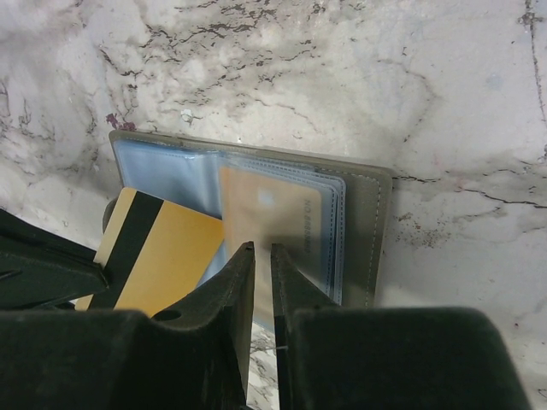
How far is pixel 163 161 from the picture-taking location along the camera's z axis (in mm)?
168

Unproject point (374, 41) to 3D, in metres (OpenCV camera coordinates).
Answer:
(0.032, -0.053, 0.107)

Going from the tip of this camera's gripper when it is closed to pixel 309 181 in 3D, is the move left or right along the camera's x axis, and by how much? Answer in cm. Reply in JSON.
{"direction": "right", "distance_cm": 1.9}

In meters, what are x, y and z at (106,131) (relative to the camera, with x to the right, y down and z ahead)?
(-0.103, -0.046, 0.202)

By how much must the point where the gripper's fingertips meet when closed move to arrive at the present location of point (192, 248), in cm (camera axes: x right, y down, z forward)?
(-3.6, 0.2, 2.1)

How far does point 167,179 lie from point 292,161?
7.1cm

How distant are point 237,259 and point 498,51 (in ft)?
0.339

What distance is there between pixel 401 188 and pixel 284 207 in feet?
0.158

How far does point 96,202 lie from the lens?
24.3cm

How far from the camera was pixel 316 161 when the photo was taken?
5.30 inches

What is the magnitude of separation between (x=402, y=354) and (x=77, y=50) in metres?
0.222

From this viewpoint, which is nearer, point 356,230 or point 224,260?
point 356,230

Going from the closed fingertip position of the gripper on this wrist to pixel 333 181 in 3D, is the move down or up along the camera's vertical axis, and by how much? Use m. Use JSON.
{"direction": "up", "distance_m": 0.030}

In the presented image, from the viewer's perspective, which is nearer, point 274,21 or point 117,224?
point 274,21

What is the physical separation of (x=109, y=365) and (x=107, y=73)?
18.7 cm

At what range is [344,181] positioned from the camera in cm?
13.0

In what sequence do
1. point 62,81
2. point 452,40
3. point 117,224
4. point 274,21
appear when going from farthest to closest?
point 62,81 > point 117,224 > point 274,21 > point 452,40

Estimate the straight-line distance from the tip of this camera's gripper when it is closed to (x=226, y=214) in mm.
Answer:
28

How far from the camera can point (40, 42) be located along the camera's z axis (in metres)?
0.199

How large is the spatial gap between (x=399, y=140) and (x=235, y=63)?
0.237 ft

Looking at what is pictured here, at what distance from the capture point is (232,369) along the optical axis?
0.086m

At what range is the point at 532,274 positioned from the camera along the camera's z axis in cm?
11.1

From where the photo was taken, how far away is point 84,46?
0.591 feet

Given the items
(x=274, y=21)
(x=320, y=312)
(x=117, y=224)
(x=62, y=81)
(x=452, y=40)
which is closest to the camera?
(x=320, y=312)

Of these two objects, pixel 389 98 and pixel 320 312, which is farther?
pixel 389 98

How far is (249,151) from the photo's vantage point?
150mm

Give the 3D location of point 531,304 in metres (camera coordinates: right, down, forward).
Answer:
(0.089, 0.034, 0.115)
